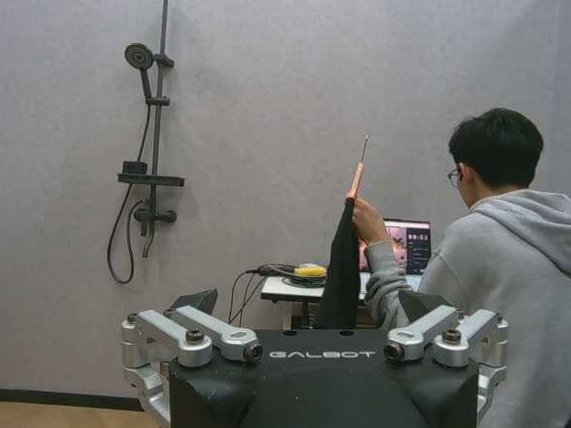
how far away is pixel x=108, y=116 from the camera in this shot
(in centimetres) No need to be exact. about 175 cm
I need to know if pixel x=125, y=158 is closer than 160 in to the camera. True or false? true
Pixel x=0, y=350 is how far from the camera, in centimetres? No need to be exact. about 180 cm
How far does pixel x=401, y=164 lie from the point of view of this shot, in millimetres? about 1688 mm
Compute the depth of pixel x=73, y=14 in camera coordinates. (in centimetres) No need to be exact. about 174 cm
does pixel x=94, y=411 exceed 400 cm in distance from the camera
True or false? false
